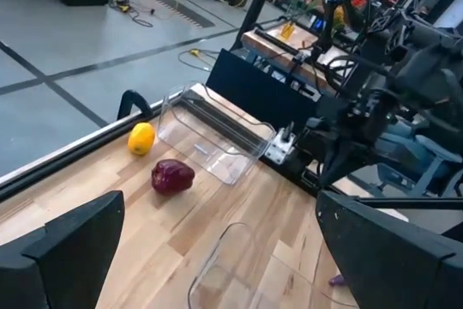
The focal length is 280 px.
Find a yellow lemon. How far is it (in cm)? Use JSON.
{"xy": [141, 136], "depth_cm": 58.7}
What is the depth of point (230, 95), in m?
1.806
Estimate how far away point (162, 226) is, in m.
0.506
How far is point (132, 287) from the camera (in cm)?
41.2
